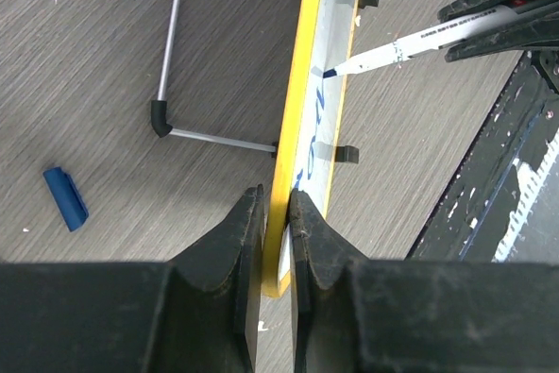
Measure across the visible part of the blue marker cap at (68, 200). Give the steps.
Actual size ≈ 4.2 cm
Endpoints: (52, 167), (81, 226)
Size in pixels = √((81 − 52)² + (226 − 167)²) = 66 px
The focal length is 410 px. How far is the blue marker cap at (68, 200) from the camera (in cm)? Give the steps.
Distance from the camera = focal length × actual size / size in pixels = 410 × 4.2 / 66 = 26.1 cm
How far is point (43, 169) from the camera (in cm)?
26.1
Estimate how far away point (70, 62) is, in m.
0.266
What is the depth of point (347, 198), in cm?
37.1
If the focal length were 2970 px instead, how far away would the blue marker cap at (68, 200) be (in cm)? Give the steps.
Distance from the camera = focal length × actual size / size in pixels = 2970 × 4.2 / 66 = 189.0 cm
